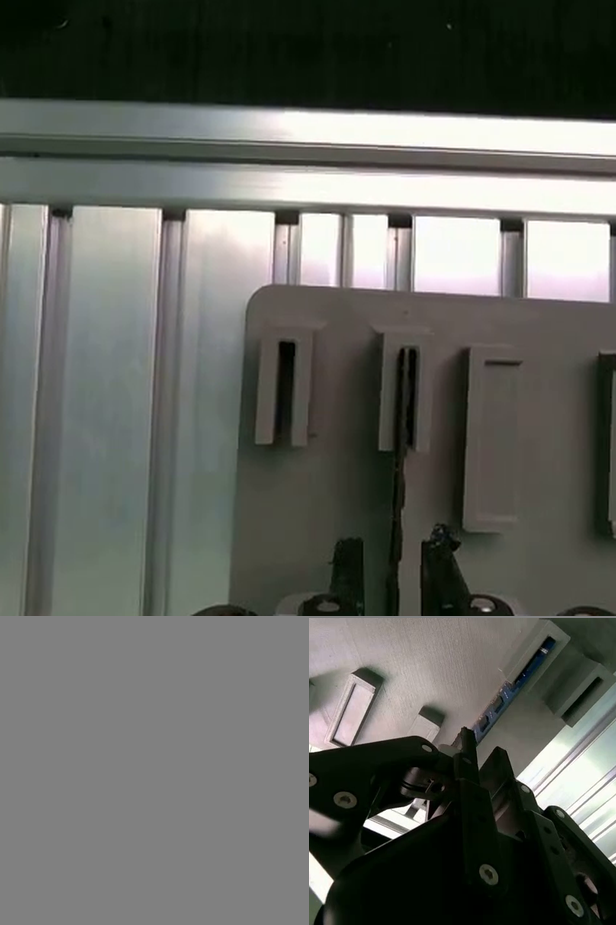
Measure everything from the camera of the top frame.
camera-to-grey plate at pixel 312,519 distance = 18.8 centimeters
3D distance between the grey plate at pixel 312,519 and the point at 213,612 = 8.3 centimeters
the point at 259,26 depth (from camera) = 101.9 centimeters
the point at 369,71 distance from lens = 100.8 centimeters
deeper of the point at 213,612 and the point at 140,399 = The point at 140,399
